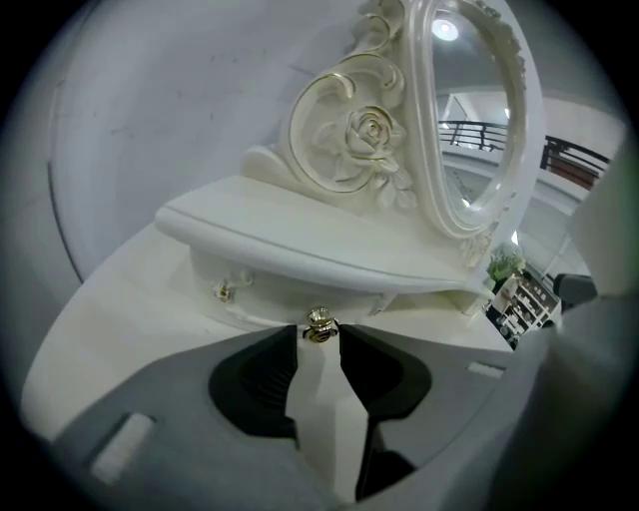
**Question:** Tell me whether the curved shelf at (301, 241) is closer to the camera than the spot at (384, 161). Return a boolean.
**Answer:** true

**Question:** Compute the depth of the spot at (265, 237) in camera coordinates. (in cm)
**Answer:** 6.2 cm

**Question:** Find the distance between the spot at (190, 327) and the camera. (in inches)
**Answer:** 3.6 in

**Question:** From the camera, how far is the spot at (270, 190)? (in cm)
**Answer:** 14.2 cm

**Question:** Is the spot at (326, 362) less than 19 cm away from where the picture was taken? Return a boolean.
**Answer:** true

